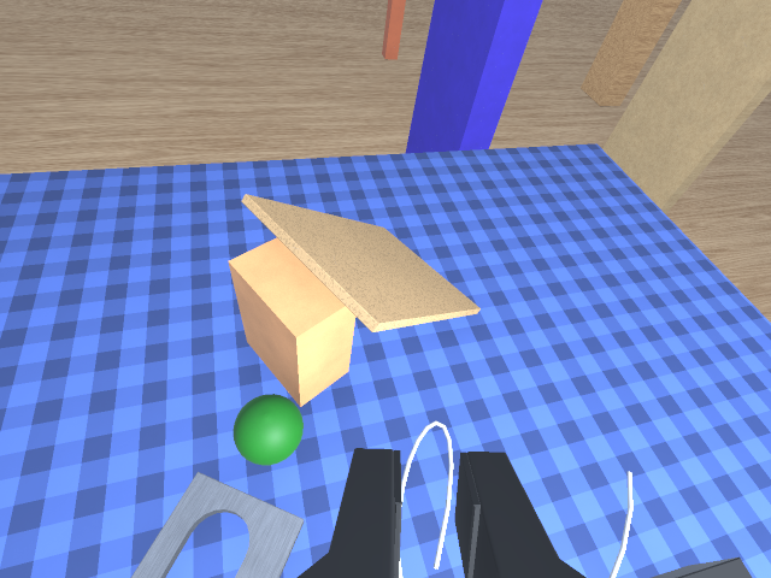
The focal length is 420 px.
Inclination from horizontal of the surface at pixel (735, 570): 0 deg
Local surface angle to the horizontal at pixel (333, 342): 90 deg
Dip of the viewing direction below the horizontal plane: 51 deg
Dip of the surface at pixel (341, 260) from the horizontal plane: 37 deg
